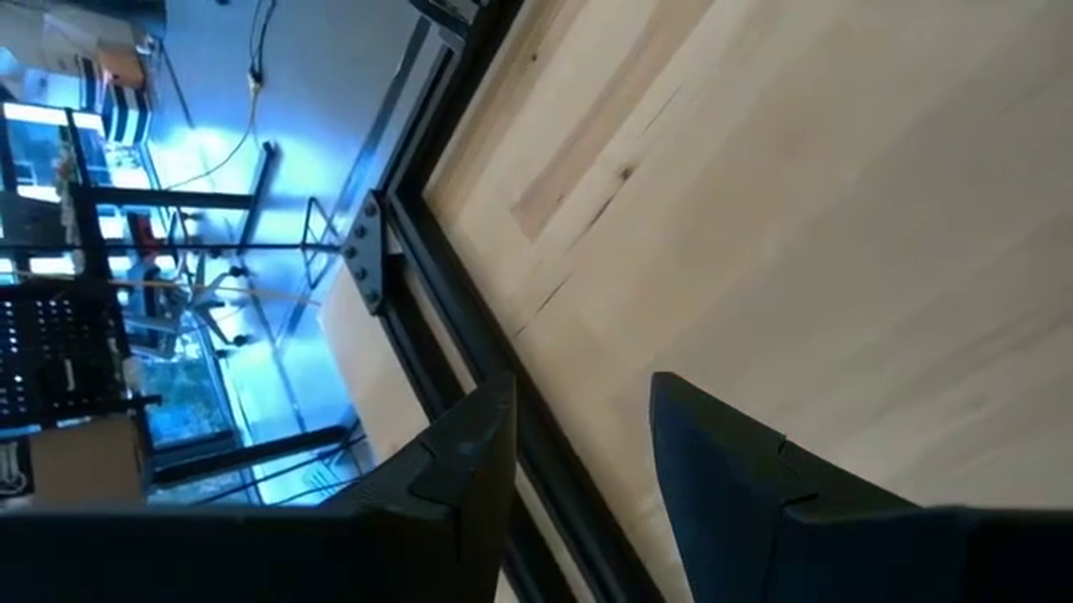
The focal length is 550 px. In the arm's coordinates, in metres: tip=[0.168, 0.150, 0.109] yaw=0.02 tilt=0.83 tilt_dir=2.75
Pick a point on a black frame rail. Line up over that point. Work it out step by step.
Black frame rail: at (396, 208)
Where the gripper would land: (809, 344)
Error right in the picture ~ -0.241 m
Error up in the picture ~ 0.070 m
Picture right, in the arm's axes = (cos(yaw), sin(yaw)) = (cos(0.02), sin(0.02)) = (1.000, 0.020)
Picture up, in the arm's axes = (-sin(yaw), cos(yaw)) = (-0.020, 1.000)
Move = error right * picture right + error up * picture up = -0.241 * (1.000, 0.020) + 0.070 * (-0.020, 1.000) = (-0.242, 0.065) m
New position = tip + move = (0.168, 0.150) + (-0.242, 0.065) = (-0.074, 0.215) m
Length of the move = sqrt((-0.242)**2 + 0.065**2) = 0.251 m
Lined up to begin with (within 0.02 m)? 0.251 >= 0.02, so no
